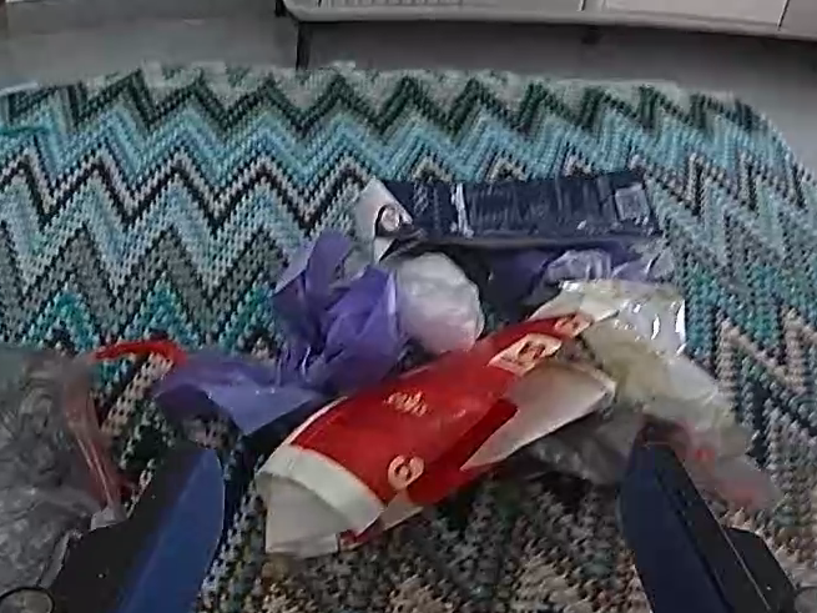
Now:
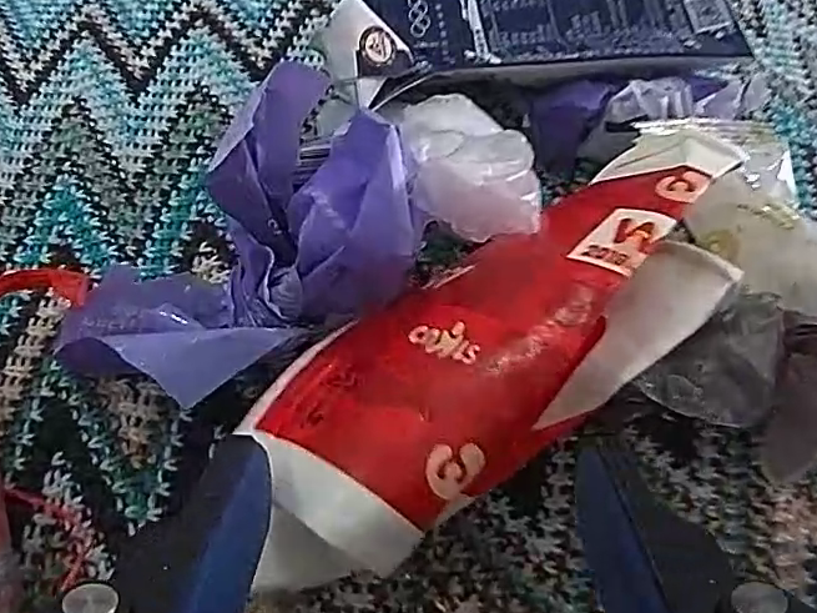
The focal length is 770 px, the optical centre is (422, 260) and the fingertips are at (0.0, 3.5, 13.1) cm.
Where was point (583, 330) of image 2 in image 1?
[488, 404]
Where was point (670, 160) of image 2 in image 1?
[569, 308]
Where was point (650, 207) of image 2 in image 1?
[547, 336]
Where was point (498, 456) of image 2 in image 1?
[435, 475]
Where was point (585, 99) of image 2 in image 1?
[532, 263]
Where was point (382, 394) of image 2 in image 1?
[367, 426]
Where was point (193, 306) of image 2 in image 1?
[254, 374]
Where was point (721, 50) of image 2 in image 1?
[639, 232]
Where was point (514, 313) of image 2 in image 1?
[450, 392]
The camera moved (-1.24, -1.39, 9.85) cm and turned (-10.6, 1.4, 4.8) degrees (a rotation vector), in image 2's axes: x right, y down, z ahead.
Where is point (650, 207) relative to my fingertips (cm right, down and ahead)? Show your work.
Match in image 1: (547, 336)
Lens distortion: small
With the camera's turn undone = (547, 336) rotated by (10.6, -1.4, -4.8) degrees = (528, 183)
Disparity in x = 528 − 650 = -122 px
Pixels from centre = 528 − 422 = 106 px
Depth = (focal length × move right − pixels from centre × move ahead) ÷ disparity = (770 × (-1.24) − 106 × 9.85) ÷ (-122) = (-954.8 − 1044.1) ÷ (-122) = -1998.9 ÷ (-122) = 16.4 cm
Right of the camera ≈ 5.0 cm
Down from the camera ≈ -1.2 cm
Offset = (right, down, depth) − fingertips = (5.0, -1.2, 16.4) − (0.0, 3.5, 13.1) = (5.0, -4.7, 3.3) cm
Between the fingers? no
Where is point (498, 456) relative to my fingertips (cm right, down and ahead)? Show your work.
Match in image 1: (435, 475)
Lens distortion: small
With the camera's turn undone = (435, 475) rotated by (10.6, -1.4, -4.8) degrees = (428, 326)
Disparity in y = 326 − 456 = -130 px
Pixels from centre = 326 − 260 = 66 px
Depth = (focal length × move down − pixels from centre × move ahead) ÷ disparity = (770 × (-1.39) − 66 × 9.85) ÷ (-130) = (-1070.3 − 650.1) ÷ (-130) = -1720.4 ÷ (-130) = 13.2 cm
Right of the camera = (x − centre x) × depth ÷ focal length = (498 − 422) × 13.2 ÷ 770 = 1.3 cm
Down from the camera = (y − centre y) × depth ÷ focal length = (456 − 260) × 13.2 ÷ 770 = 3.4 cm
Offset = (right, down, depth) − fingertips = (1.3, 3.4, 13.2) − (0.0, 3.5, 13.1) = (1.3, -0.1, 0.1) cm
Between the fingers? yes
